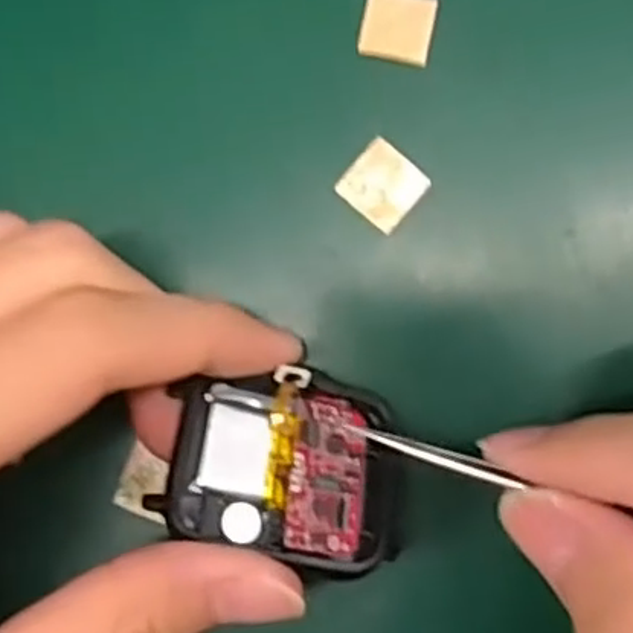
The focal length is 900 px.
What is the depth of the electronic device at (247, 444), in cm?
17.4
